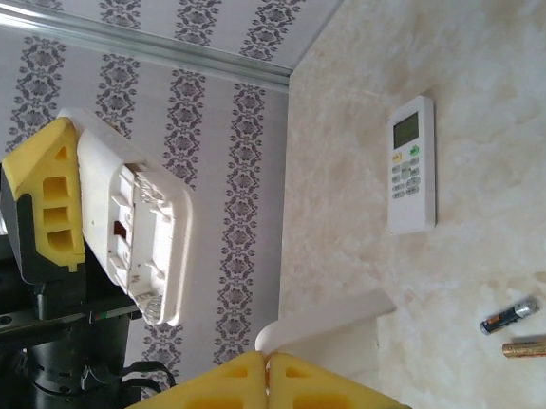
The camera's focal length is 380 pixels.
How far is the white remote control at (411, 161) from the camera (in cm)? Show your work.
Actual span ≈ 12.9 cm
Opposite edges: (411, 101), (411, 232)
Span in the image = 232 − 101 = 131 px
Distance = focal length × actual span ÷ span in the image = 380 × 12.9 ÷ 131 = 37.4 cm
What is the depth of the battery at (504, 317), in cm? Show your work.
Actual span ≈ 4.2 cm
Opposite edges: (480, 330), (536, 302)
Span in the image = √((536 − 480)² + (330 − 302)²) = 63 px
Distance = focal length × actual span ÷ span in the image = 380 × 4.2 ÷ 63 = 25.3 cm
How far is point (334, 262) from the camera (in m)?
0.51
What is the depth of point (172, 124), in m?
0.76
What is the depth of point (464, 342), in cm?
29.5
